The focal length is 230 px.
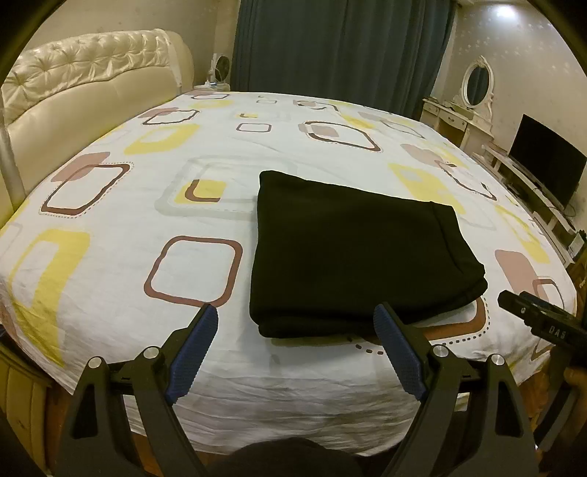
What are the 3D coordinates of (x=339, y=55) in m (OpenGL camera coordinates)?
(0.544, 2.361, -2.001)

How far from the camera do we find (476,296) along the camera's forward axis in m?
0.208

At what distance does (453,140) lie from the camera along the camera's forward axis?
192.1 cm

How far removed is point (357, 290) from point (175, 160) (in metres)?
0.476

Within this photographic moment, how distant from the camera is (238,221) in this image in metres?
0.307

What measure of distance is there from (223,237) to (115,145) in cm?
62.7

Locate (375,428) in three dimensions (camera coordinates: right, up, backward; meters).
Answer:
(0.086, -0.198, -0.173)

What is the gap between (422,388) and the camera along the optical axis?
56 mm

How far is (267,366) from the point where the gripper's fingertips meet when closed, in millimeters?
90

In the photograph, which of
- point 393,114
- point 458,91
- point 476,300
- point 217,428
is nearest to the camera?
point 217,428

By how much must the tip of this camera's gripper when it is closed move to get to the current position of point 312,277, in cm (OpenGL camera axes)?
(1.4, 0.8, -5.8)

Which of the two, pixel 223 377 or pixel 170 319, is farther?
pixel 170 319

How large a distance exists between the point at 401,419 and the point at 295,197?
0.991 ft

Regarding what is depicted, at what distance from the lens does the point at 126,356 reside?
154mm

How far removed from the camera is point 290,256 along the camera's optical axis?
201 mm

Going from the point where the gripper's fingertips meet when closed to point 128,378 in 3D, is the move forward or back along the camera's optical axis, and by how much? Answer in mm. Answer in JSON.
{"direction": "back", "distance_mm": 78}

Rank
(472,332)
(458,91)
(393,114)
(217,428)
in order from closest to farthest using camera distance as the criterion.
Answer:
1. (217,428)
2. (472,332)
3. (393,114)
4. (458,91)

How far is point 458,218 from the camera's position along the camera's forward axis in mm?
411

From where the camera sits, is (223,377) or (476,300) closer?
(223,377)

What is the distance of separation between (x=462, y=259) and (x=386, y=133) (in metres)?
0.805

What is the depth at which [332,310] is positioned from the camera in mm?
170

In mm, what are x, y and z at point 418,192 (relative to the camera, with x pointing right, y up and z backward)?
(282, 123, -456)

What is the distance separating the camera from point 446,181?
55.0 centimetres

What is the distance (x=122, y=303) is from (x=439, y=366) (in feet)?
0.913

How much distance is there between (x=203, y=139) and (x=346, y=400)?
0.644 m

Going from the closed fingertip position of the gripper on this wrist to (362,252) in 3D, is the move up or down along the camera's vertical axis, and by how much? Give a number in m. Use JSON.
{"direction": "up", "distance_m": 0.028}

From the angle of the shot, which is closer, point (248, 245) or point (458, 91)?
point (248, 245)
